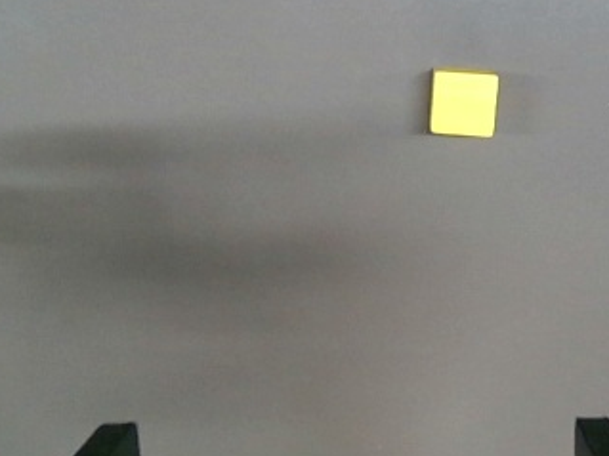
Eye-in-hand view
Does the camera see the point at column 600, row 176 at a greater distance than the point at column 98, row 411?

No

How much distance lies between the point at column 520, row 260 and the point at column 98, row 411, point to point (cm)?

41.6 centimeters

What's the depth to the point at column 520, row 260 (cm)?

63.5 centimeters

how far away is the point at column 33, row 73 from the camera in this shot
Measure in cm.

65.3 centimeters

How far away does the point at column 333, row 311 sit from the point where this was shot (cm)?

67.4 centimeters

